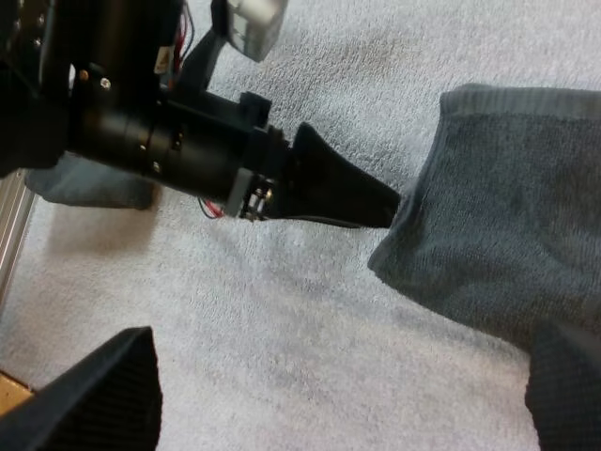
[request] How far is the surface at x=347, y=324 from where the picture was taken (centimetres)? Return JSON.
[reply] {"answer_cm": 39.4}
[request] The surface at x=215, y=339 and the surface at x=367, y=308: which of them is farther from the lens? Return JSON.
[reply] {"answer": "surface at x=215, y=339"}
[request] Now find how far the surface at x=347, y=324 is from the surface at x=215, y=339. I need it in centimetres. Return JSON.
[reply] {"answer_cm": 11.7}
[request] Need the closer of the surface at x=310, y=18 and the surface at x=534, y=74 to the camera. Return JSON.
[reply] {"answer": "surface at x=534, y=74"}
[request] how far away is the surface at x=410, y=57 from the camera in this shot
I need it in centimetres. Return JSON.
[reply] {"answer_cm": 41.7}
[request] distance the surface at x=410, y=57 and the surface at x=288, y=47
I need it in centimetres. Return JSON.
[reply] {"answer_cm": 11.5}
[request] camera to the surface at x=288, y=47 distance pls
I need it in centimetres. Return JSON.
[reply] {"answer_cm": 48.1}
